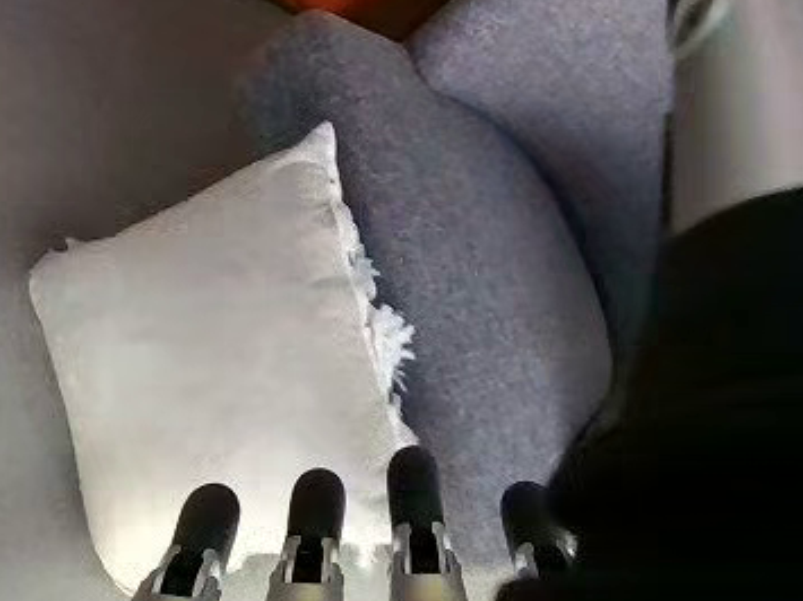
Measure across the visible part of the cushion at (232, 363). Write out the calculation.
Real size ~ 34.8 cm
Endpoints: (65, 405), (401, 321)
Size in pixels = sqrt((401 - 65)**2 + (405 - 321)**2) = 346 px
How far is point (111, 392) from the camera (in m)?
0.671
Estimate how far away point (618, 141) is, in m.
1.079
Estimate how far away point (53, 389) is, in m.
0.762
